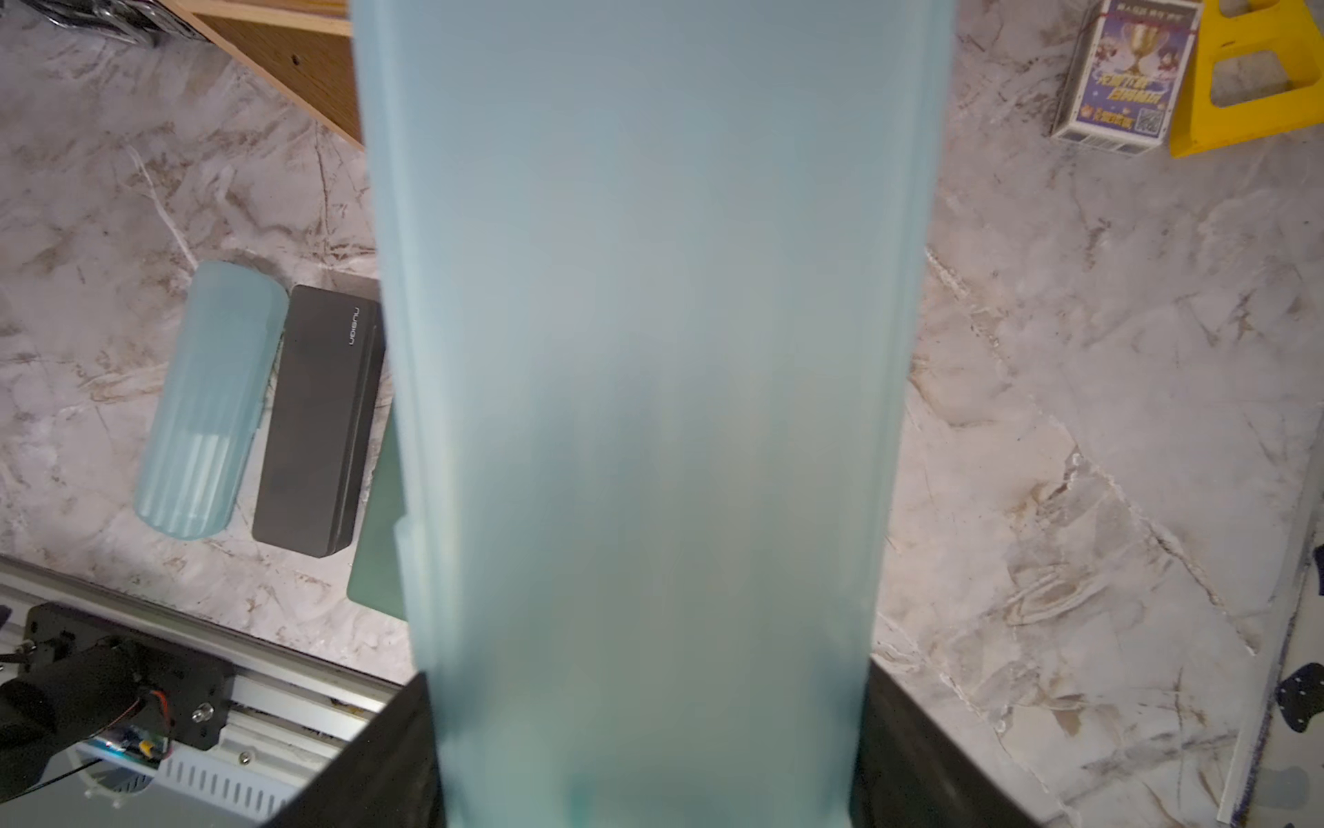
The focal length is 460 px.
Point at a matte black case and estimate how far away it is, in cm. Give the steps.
Pixel: (333, 352)
Opposite edges: (272, 414), (369, 431)
Span in the image = √((369 - 272)² + (431 - 414)²) = 98 px
True span ≈ 8.1 cm
Distance = focal length · true span / span in the image = 460 · 8.1 / 98 = 38.0 cm
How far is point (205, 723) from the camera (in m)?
0.395
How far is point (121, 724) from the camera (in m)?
0.392
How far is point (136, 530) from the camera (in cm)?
41.9
